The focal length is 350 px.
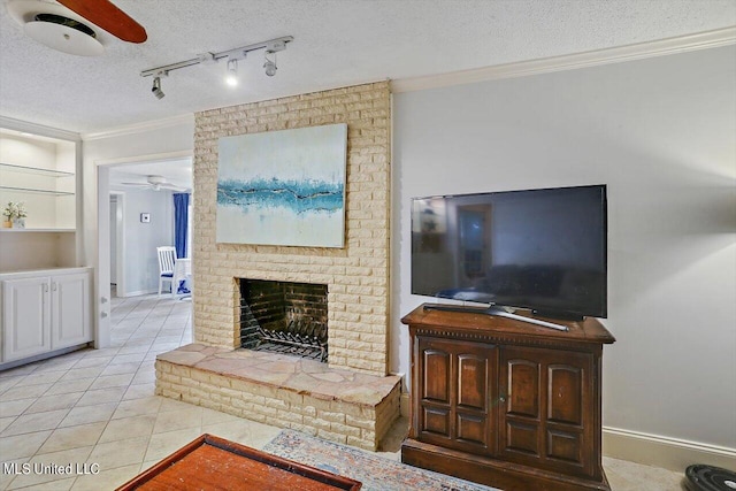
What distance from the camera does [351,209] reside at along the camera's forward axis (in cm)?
269

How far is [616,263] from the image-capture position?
2.12 metres

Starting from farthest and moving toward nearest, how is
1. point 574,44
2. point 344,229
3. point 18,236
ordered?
point 18,236
point 344,229
point 574,44

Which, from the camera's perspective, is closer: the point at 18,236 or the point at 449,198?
the point at 449,198

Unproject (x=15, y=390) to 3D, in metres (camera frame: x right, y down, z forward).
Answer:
(-2.98, 1.22, 2.97)

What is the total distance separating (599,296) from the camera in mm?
1796

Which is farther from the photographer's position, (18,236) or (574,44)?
(18,236)

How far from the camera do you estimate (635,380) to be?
82.9 inches

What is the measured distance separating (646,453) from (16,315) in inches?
204

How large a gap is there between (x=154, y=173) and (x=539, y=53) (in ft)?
19.6

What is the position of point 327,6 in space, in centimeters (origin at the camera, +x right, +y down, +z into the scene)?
(-20, -117, 172)

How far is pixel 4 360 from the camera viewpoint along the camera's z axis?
3.29 metres

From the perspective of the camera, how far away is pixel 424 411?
6.72 feet

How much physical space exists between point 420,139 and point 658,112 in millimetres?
1412

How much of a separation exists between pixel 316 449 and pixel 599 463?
155 centimetres

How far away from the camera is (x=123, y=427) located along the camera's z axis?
95.7 inches

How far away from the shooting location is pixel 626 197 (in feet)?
6.92

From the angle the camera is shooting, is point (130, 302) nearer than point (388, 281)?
No

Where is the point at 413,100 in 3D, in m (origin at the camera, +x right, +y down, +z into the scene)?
(0.34, -1.07, 2.60)

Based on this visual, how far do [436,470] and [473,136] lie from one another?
83.0 inches

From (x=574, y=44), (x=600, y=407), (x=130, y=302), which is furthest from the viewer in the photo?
(x=130, y=302)

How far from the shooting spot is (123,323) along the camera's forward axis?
16.7 feet

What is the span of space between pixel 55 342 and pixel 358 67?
408 cm
